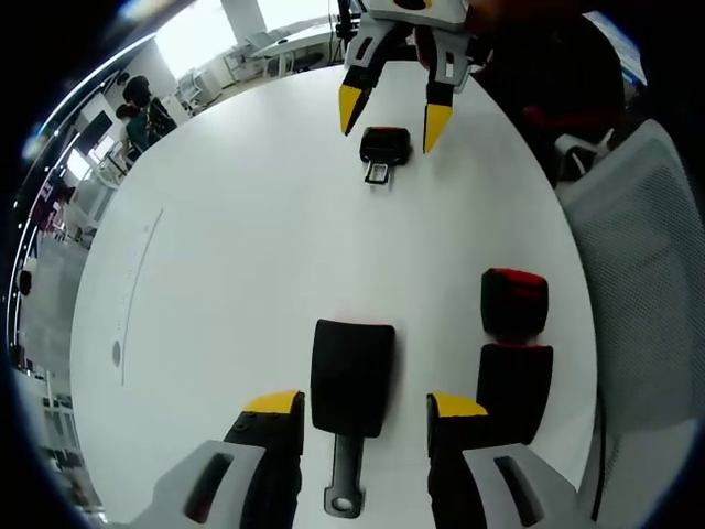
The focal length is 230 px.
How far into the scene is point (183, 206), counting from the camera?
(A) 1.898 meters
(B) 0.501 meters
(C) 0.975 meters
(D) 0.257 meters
D
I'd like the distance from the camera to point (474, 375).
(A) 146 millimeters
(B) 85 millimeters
A
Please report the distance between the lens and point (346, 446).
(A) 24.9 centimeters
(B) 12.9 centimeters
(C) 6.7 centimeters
B
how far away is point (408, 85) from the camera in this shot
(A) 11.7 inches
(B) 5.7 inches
A
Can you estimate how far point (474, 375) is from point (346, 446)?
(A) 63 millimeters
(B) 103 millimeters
B
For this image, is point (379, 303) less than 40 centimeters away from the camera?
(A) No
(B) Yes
B
